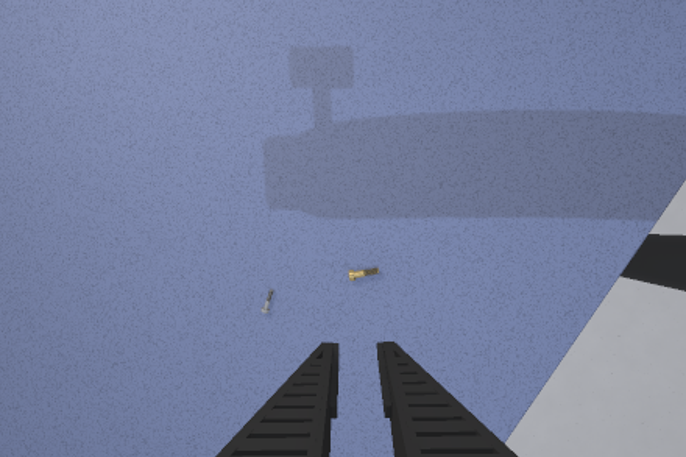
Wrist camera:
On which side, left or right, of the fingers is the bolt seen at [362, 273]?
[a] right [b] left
[a]

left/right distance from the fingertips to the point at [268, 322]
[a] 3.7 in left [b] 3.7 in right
[a]

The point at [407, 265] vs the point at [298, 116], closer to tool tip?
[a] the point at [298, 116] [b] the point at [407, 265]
[b]

